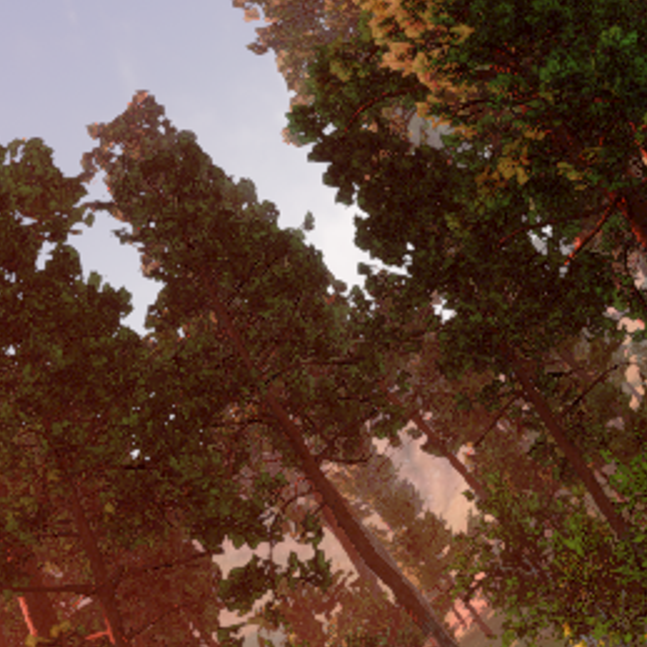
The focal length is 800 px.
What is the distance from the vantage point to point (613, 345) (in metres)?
51.9

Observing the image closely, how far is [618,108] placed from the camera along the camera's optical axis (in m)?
18.1

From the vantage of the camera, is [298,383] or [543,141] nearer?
[543,141]

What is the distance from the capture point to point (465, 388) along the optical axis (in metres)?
60.7

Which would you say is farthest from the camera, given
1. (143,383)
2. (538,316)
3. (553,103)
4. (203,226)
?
(203,226)

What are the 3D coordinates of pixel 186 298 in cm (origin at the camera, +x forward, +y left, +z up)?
(3565, 577, 141)

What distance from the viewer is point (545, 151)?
68.1ft

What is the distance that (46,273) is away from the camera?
111 ft

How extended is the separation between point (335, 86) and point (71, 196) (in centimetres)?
2092

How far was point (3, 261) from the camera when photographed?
34.6 metres

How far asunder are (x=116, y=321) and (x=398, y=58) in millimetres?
19543

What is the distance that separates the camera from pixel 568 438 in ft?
105

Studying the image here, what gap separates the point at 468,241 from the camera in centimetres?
2758

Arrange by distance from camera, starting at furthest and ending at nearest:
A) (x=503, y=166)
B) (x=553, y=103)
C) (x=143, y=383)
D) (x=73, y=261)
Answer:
1. (x=73, y=261)
2. (x=143, y=383)
3. (x=503, y=166)
4. (x=553, y=103)

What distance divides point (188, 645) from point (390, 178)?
26.4m

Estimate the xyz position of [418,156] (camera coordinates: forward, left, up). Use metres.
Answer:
(30.57, -3.75, 6.65)

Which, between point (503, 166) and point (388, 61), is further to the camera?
point (503, 166)

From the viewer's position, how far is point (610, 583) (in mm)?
33072

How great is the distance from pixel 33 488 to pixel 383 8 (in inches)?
1388

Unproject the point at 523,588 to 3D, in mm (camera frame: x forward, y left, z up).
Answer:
(35687, -8438, -10449)

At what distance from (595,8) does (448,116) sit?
459cm

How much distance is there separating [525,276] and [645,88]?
1134 centimetres

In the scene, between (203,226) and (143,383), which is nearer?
(143,383)
